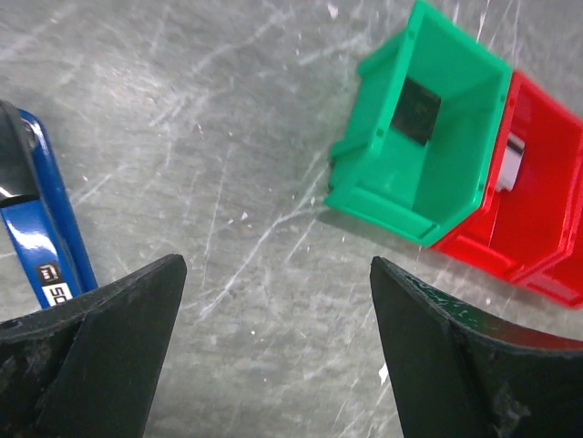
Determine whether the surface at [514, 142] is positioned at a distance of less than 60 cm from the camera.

yes

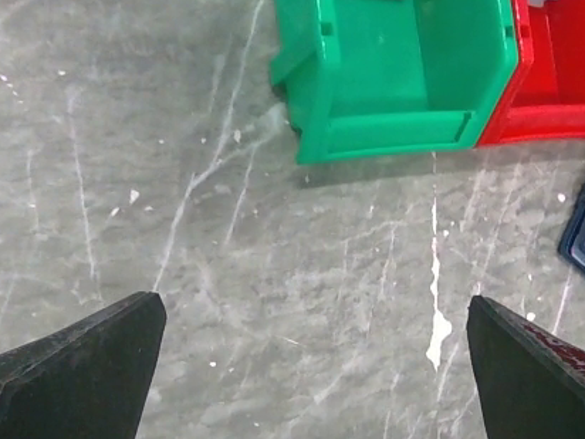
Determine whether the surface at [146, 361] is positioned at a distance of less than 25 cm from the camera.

yes

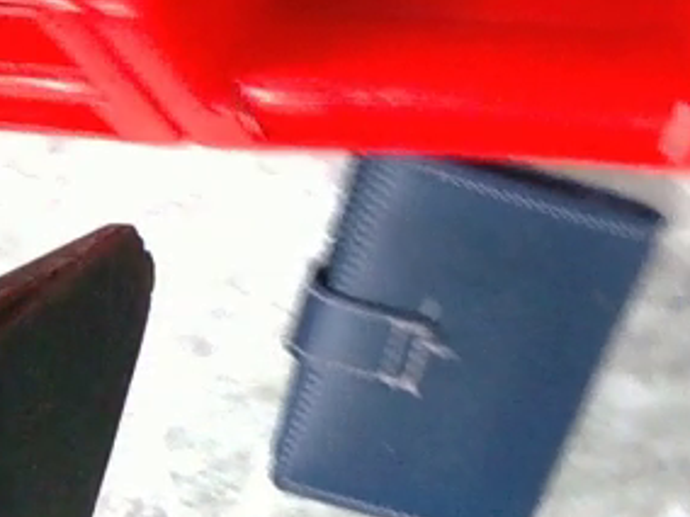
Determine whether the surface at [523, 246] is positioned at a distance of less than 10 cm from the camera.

no

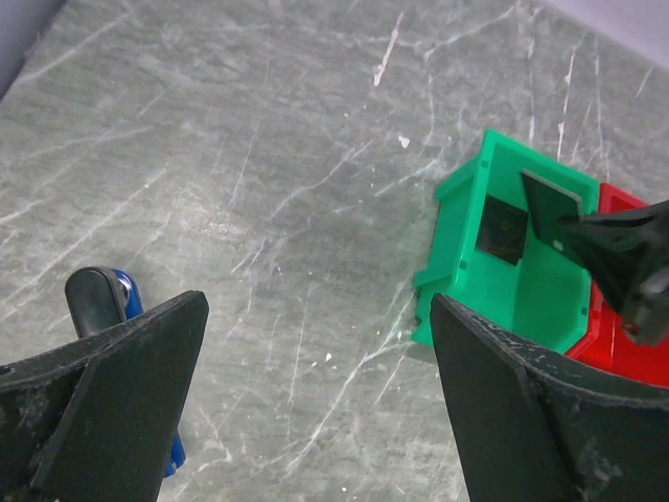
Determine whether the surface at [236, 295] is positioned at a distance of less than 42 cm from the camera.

yes

